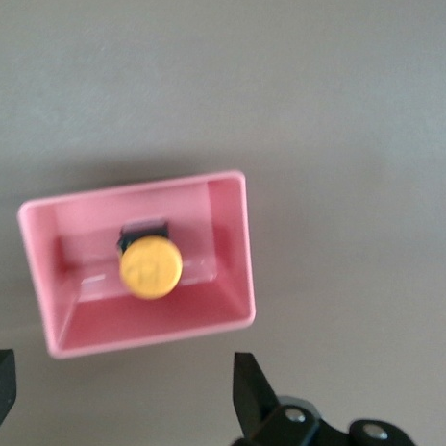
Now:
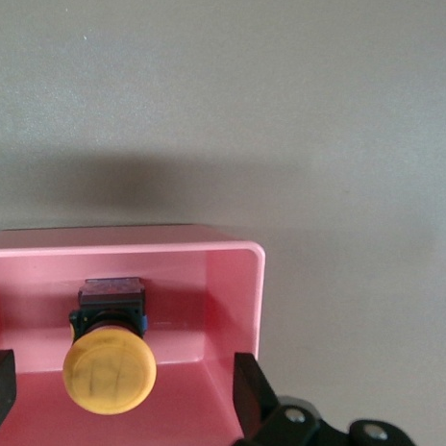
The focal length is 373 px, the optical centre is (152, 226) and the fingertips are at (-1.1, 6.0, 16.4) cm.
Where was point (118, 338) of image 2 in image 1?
[154, 241]
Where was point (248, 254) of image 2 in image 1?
[234, 180]
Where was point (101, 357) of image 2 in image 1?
[144, 255]
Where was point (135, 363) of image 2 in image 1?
[167, 256]
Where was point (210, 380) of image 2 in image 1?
[223, 289]
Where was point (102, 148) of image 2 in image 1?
[124, 125]
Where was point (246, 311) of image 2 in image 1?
[238, 224]
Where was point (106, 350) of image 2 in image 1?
[147, 250]
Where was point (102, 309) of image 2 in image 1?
[139, 235]
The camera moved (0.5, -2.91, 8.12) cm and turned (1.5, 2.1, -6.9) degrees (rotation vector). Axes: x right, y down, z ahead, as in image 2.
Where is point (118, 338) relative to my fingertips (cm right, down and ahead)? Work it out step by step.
Match in image 1: (154, 241)
Lens distortion: small
With the camera's turn undone = (154, 241) rotated by (-1.5, -2.1, 6.9) degrees = (138, 250)
Disparity in y = 250 − 338 = -88 px
Pixels from centre = 250 − 226 = 24 px
Depth = (focal length × move down − pixels from centre × move ahead) / disparity = (373 × (-2.91) − 24 × 8.12) / (-88) = (-1085.43 − 194.88) / (-88) = -1280.31 / (-88) = 14.5 cm
Right of the camera = (x − centre x) × depth / focal length = (118 − 152) × 14.5 / 373 = -1.3 cm
Down from the camera = (y − centre y) × depth / focal length = (338 − 226) × 14.5 / 373 = 4.4 cm
From the fingertips = (right, down, depth) − fingertips = (-1.3, 4.4, 14.5) − (-1.1, 6.0, 16.4) = (-0.2, -1.6, -1.9) cm
Between the fingers? no
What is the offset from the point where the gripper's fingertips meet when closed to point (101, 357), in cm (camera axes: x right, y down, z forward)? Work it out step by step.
Match in image 1: (144, 255)
Lens distortion: small
With the camera's turn undone = (144, 255) rotated by (-1.5, -2.1, 6.9) degrees = (126, 263)
Disparity in y = 263 − 357 = -94 px
Pixels from centre = 263 − 226 = 37 px
Depth = (focal length × move down − pixels from centre × move ahead) / disparity = (373 × (-2.91) − 37 × 8.12) / (-94) = (-1085.43 − 300.44) / (-94) = -1385.87 / (-94) = 14.7 cm
Right of the camera = (x − centre x) × depth / focal length = (101 − 152) × 14.7 / 373 = -2.0 cm
Down from the camera = (y − centre y) × depth / focal length = (357 − 226) × 14.7 / 373 = 5.2 cm
From the fingertips = (right, down, depth) − fingertips = (-2.0, 5.2, 14.7) − (-1.1, 6.0, 16.4) = (-0.9, -0.8, -1.7) cm
Between the fingers? yes
